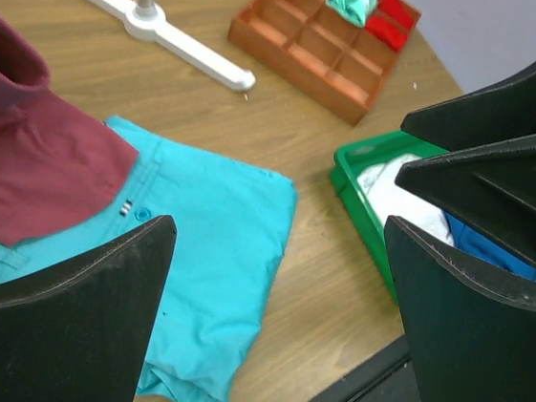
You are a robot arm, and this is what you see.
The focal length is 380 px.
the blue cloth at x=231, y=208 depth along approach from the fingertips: 7.3 in
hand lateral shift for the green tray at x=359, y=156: 4.1 in to the right
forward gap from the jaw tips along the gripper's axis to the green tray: 12.0 in
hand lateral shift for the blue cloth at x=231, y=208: 2.8 in to the left
